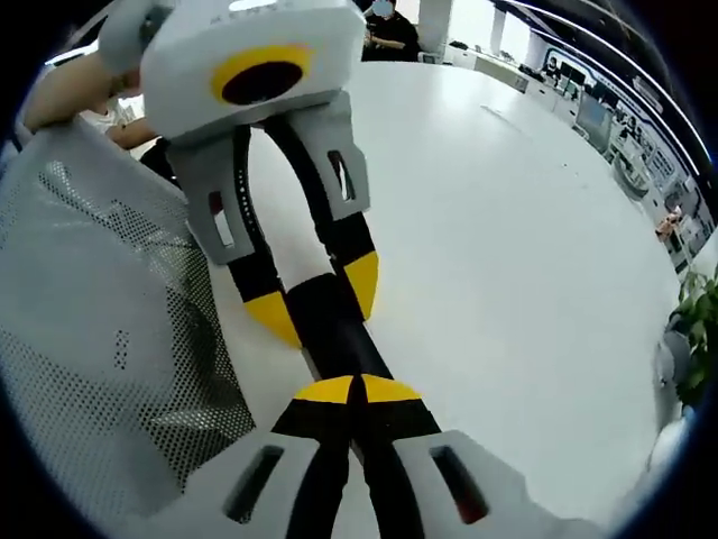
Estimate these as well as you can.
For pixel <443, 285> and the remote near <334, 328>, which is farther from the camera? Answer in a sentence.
Pixel <443, 285> is the farther one.
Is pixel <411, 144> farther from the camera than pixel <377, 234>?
Yes
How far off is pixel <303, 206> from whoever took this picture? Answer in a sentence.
It's 207 mm away.
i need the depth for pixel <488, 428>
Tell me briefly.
116 mm.
